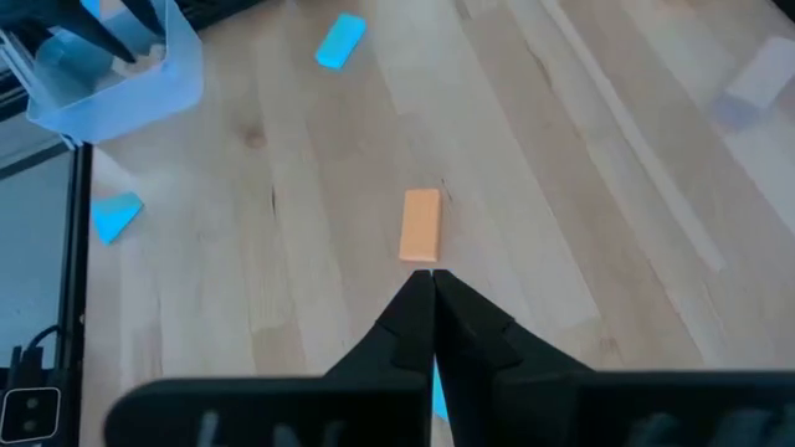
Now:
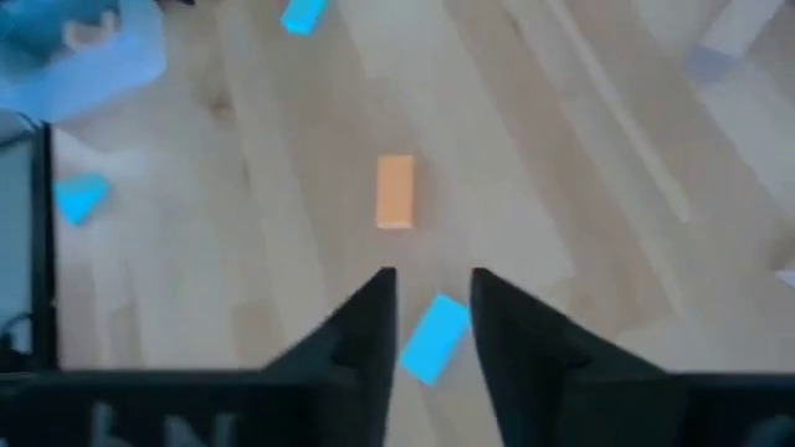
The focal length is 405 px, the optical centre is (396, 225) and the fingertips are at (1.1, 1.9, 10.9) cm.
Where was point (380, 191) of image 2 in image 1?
[405, 224]
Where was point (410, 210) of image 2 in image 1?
[435, 244]
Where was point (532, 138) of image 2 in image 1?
[556, 178]
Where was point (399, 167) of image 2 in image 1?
[425, 200]
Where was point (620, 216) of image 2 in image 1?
[646, 260]
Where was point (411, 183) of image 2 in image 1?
[437, 217]
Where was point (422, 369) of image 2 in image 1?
[439, 407]
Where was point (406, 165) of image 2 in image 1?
[432, 199]
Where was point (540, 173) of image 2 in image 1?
[565, 213]
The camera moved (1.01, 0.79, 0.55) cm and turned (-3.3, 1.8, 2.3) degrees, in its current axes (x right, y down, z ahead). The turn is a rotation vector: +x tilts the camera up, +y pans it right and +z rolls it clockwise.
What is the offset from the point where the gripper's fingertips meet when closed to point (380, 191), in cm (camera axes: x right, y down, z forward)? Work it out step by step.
Same point in image 1: (405, 224)
Lens distortion: small
Without the rotation = (405, 224) rotated by (3.3, -1.8, -2.3) degrees = (392, 201)
Disparity in x = 392 - 380 = 12 px
Pixels from centre = 392 - 396 = -4 px
Depth = (focal length · move right - pixels from centre · move ahead) / disparity = (405 · 1.01 - (-4) · 0.55) / 12 = (409.05 - (-2.2)) / 12 = 411.25 / 12 = 34.3 cm
Right of the camera = (x - centre x) · depth / focal length = (380 - 396) · 34.3 / 405 = -1.4 cm
Down from the camera = (y - centre y) · depth / focal length = (191 - 225) · 34.3 / 405 = -2.9 cm
Offset = (right, down, depth) - fingertips = (-1.4, -2.9, 34.3) - (1.1, 1.9, 10.9) = (-2.5, -4.8, 23.4) cm
Would closing now pinch that exact spot? no
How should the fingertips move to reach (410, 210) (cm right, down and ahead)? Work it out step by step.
Same point in image 1: (435, 244)
Lens distortion: small
Without the rotation = (435, 244) rotated by (3.3, -1.8, -2.3) degrees = (422, 219)
Disparity in x = 422 - 410 = 12 px
Pixels from centre = 422 - 396 = 26 px
Depth = (focal length · move right - pixels from centre · move ahead) / disparity = (405 · 1.01 - 26 · 0.55) / 12 = (409.05 - 14.3) / 12 = 394.75 / 12 = 32.9 cm
Right of the camera = (x - centre x) · depth / focal length = (410 - 396) · 32.9 / 405 = 1.1 cm
Down from the camera = (y - centre y) · depth / focal length = (210 - 225) · 32.9 / 405 = -1.2 cm
Offset = (right, down, depth) - fingertips = (1.1, -1.2, 32.9) - (1.1, 1.9, 10.9) = (0.0, -3.1, 22.0) cm
Would closing now pinch that exact spot? no
